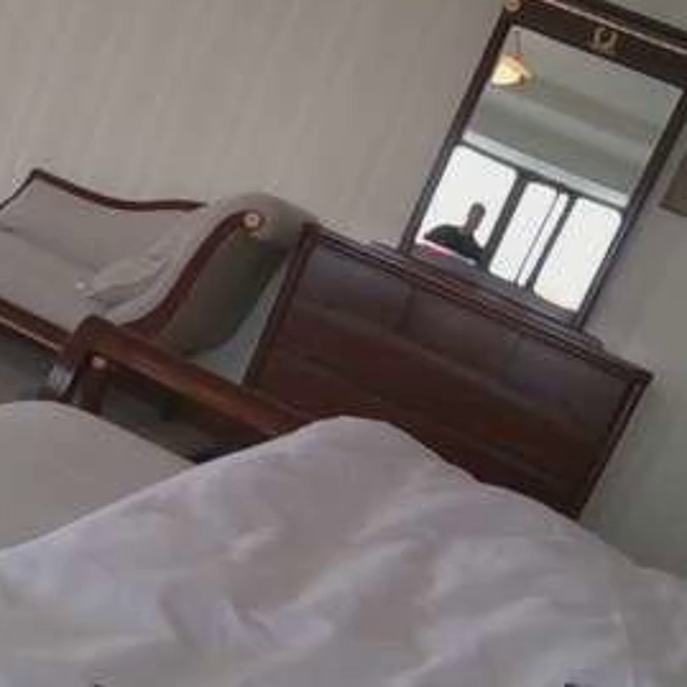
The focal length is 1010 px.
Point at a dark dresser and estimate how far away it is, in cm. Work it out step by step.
Pixel: (417, 346)
Opposite edges: (276, 301), (621, 430)
Span in pixels = √((621 - 276)² + (430 - 301)²) = 368 px
Real span ≈ 110.9 cm
Depth = focal length · real span / span in pixels = 1010 · 110.9 / 368 = 304.4 cm
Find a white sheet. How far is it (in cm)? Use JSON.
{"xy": [315, 614], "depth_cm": 77.9}
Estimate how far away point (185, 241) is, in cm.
299.8
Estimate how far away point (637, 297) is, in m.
3.31
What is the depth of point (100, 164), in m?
3.69
